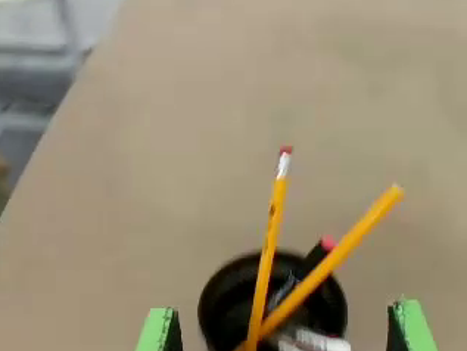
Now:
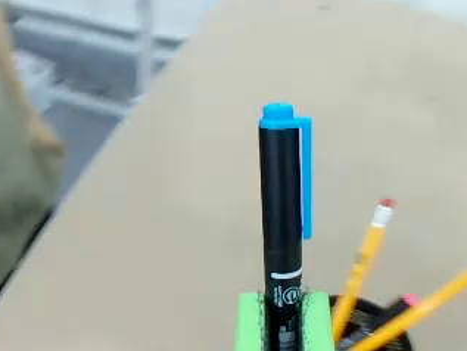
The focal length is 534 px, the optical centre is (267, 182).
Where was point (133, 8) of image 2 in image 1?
[56, 25]
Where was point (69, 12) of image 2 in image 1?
[1, 42]
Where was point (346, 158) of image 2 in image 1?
[269, 129]
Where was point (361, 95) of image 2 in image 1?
[278, 64]
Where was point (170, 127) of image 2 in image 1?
[89, 131]
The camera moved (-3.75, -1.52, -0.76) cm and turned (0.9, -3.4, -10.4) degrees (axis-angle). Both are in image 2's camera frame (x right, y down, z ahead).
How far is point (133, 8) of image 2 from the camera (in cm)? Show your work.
In image 1: (56, 25)
Lens distortion: too large to triangulate
Depth: about 204.0 cm
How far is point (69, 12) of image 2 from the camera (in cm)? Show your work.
In image 1: (1, 42)
Lens distortion: too large to triangulate
Depth: about 215.4 cm
